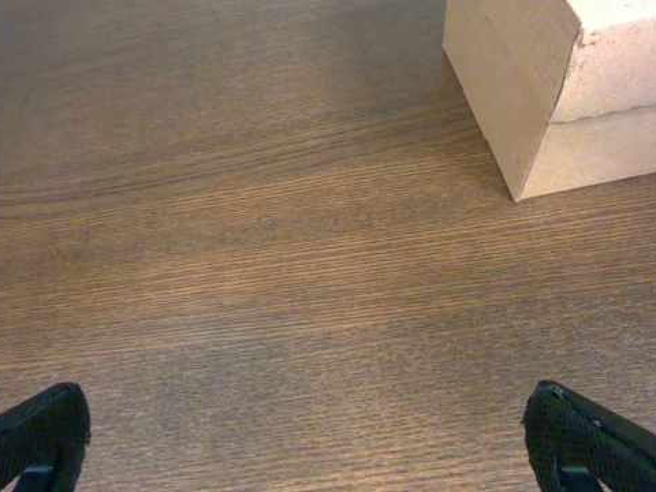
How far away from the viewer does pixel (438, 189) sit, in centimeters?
24.6 cm.
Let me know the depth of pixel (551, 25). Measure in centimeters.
16.8 cm.
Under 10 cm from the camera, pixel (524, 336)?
Nope.
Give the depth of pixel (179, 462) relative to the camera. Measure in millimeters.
193 mm.
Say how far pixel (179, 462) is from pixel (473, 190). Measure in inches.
7.8 in.
